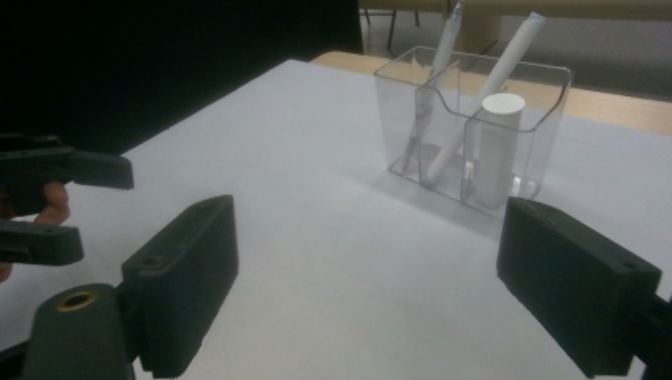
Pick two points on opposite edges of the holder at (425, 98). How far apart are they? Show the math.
True span ≈ 13.1 cm
Edges: (382, 119), (553, 145)
Span in the image = √((553 − 382)² + (145 − 119)²) = 173 px
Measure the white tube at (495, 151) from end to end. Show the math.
True span ≈ 8.7 cm
Edges: (486, 207), (505, 94)
Span in the image = √((505 − 486)² + (207 − 94)²) = 115 px
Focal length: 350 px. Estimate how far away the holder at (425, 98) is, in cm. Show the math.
Distance = focal length × true span / span in the image = 350 × 13.1 / 173 = 26.5 cm
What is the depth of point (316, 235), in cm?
29.9
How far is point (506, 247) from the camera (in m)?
0.089
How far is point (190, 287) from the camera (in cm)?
6.9
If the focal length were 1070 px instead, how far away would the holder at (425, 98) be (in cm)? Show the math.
Distance = focal length × true span / span in the image = 1070 × 13.1 / 173 = 81.0 cm
